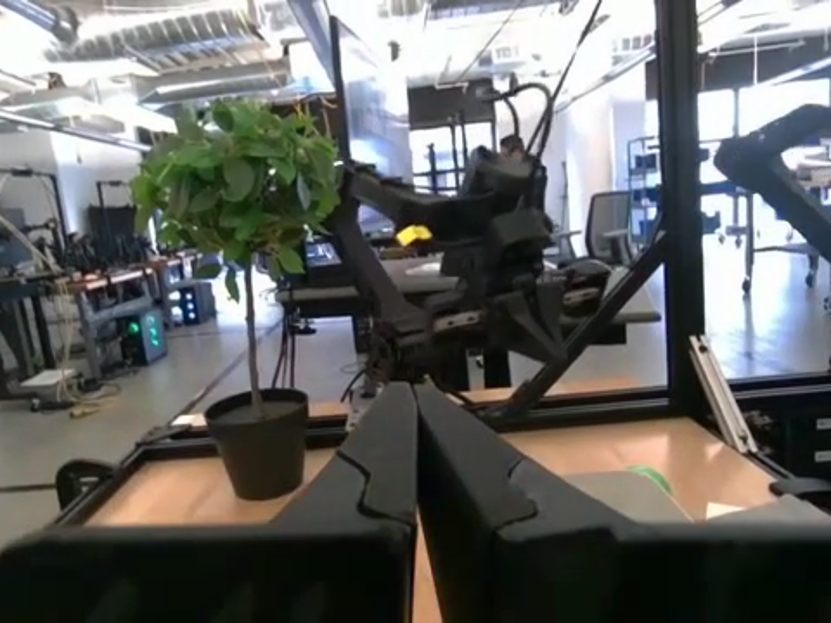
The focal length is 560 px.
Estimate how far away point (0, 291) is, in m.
3.890
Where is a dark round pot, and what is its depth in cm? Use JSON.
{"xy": [260, 442], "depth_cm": 60.3}
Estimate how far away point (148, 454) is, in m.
0.759
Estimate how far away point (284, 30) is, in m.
4.523
